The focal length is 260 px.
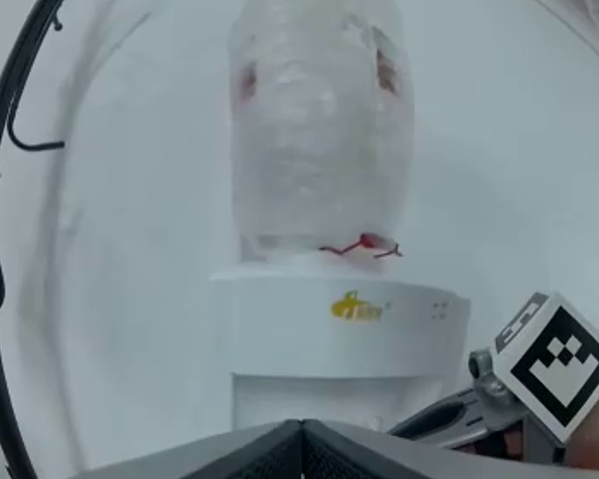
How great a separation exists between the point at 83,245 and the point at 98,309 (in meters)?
0.146

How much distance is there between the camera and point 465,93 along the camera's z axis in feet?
2.013

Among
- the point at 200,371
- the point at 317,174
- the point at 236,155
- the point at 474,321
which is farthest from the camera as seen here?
the point at 474,321

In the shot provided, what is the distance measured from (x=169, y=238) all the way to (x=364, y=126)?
410 millimetres

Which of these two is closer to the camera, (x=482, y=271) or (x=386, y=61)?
(x=386, y=61)

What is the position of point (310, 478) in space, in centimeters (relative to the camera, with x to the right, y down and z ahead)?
(0.5, 9.3, 7.6)

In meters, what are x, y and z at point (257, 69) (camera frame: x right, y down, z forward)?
(-0.053, -0.220, 0.317)

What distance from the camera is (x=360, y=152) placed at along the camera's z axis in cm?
30.8

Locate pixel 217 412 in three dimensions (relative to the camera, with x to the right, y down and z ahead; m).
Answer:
(-0.183, 0.372, 0.472)

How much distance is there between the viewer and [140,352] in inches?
18.47

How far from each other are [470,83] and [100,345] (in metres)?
1.141

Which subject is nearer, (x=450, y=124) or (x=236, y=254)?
(x=236, y=254)

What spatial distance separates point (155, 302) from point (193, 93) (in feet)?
1.489

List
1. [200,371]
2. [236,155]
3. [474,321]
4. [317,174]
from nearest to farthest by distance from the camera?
[317,174] < [236,155] < [200,371] < [474,321]

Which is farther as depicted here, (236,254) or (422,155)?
(422,155)

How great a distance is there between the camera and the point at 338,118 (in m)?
0.295

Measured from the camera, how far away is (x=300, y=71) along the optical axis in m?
0.295

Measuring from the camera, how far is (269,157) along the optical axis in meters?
0.307

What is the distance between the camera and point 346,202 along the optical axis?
12.31 inches

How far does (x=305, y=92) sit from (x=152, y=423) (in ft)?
2.287

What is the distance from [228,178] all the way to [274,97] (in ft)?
0.812

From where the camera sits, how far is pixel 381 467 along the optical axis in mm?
52

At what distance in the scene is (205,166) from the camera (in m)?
0.518
